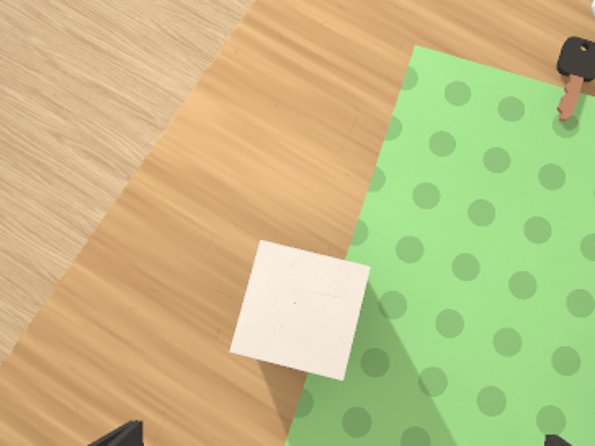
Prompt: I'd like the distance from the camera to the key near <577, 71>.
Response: Roughly 22.7 centimetres from the viewpoint.

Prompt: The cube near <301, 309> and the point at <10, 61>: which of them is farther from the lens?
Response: I'd go with the point at <10, 61>.

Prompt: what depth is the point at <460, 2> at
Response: The depth is 24.6 centimetres.

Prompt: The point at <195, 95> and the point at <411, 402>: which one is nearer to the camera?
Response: Pretty sure it's the point at <411, 402>.

